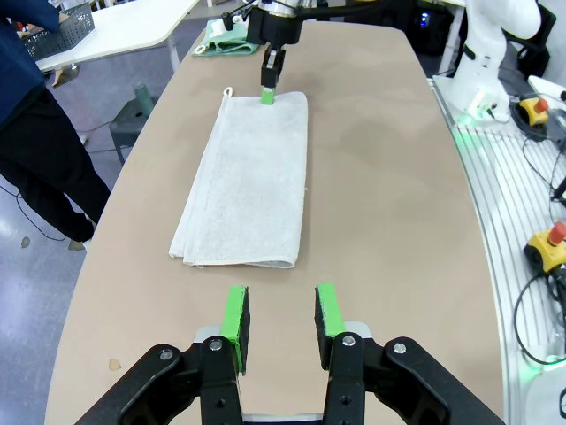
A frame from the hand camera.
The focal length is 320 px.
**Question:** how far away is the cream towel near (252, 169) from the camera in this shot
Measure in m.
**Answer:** Approximately 0.503 m.

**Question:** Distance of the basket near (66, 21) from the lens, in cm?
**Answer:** Depth: 88.6 cm.

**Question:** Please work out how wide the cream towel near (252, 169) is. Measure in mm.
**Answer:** That'd be about 175 mm.

